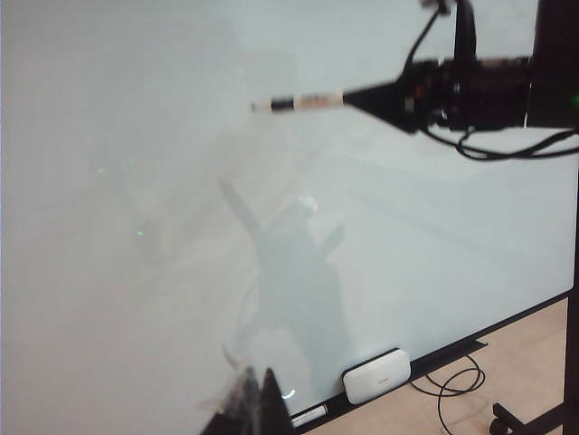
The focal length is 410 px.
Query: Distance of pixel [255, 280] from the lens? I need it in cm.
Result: 63.2 cm
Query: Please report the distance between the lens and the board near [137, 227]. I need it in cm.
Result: 55.0 cm
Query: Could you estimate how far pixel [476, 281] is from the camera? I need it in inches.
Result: 31.4 in
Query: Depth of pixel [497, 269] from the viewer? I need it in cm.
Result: 81.0 cm
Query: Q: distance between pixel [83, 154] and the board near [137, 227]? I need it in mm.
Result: 112 mm
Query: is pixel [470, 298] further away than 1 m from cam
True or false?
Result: false
